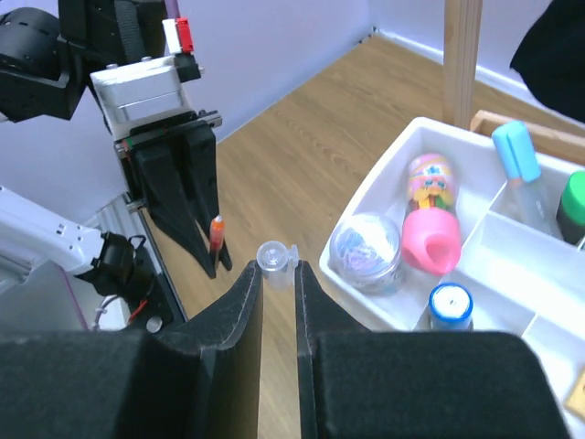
From the image, the width of the pink-capped bottle is estimated at four centimetres.
The pink-capped bottle lies at roughly twenty-five centimetres from the camera.
